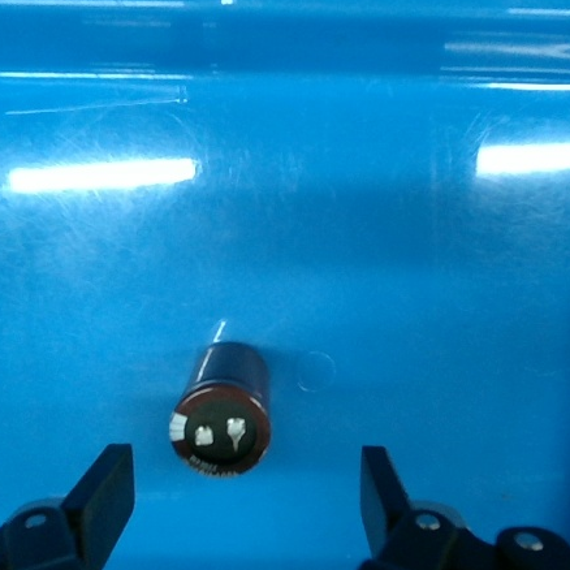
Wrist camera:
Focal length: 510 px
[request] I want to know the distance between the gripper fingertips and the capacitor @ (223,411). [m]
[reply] 0.037 meters
